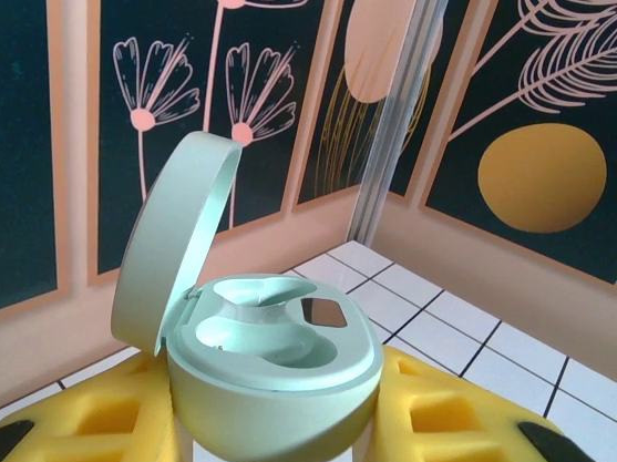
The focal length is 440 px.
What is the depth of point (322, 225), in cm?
80.9
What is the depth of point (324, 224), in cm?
81.3
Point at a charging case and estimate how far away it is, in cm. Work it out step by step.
Position in the image: (280, 368)
Edges: (147, 199), (335, 456)
Apparent size = sqrt((335 - 147)^2 + (456 - 199)^2) = 318 px
Actual size ≈ 5.2 cm
Depth = focal length * actual size / apparent size = 440 * 5.2 / 318 = 7.2 cm
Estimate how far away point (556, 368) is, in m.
0.631
